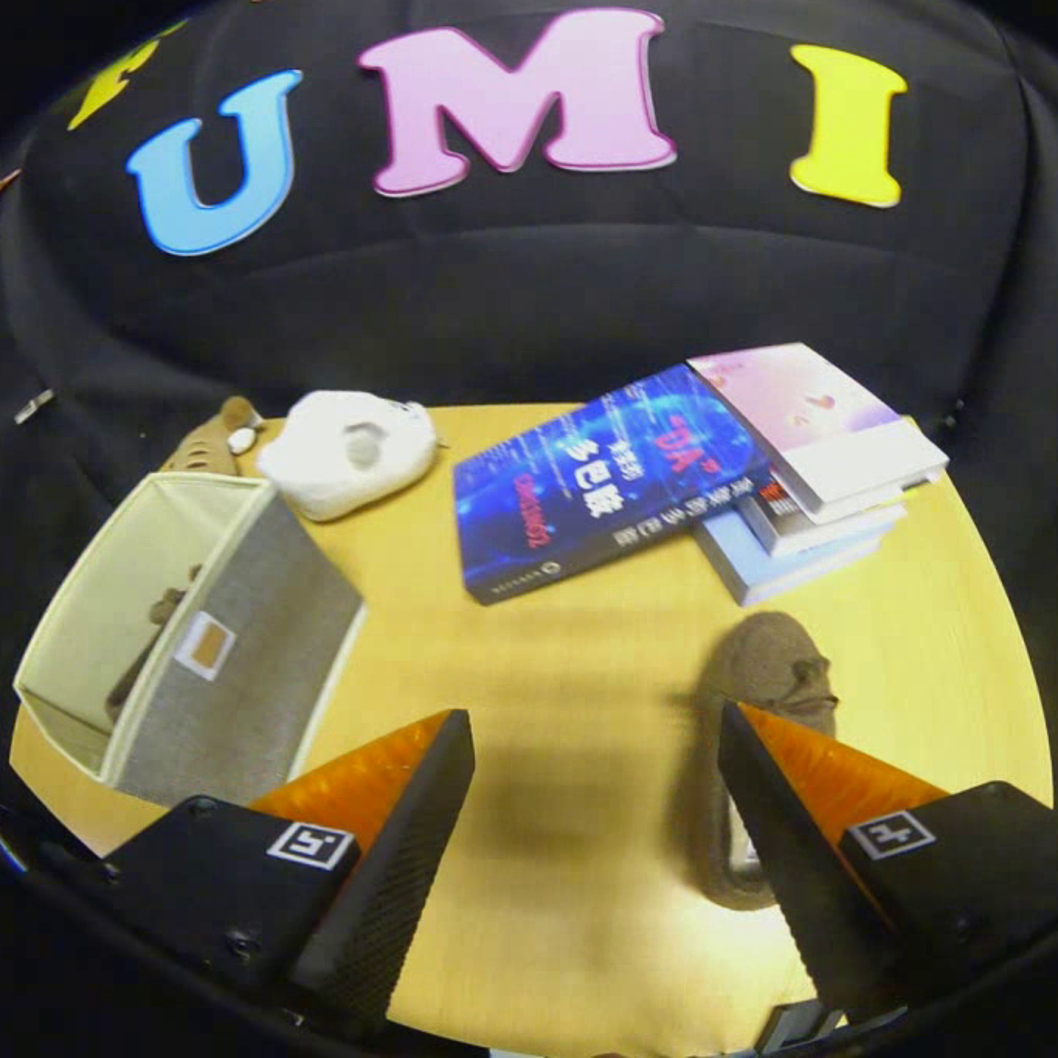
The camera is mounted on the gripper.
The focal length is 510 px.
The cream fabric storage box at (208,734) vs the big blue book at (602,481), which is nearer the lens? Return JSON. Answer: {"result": "cream fabric storage box"}
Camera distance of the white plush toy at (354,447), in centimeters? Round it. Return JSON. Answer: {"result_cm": 44}
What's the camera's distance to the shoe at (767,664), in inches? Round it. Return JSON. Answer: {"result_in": 11}
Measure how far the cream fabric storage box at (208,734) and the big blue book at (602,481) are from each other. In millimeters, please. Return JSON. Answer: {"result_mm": 376}
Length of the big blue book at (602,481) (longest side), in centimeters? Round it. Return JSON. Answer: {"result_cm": 27}
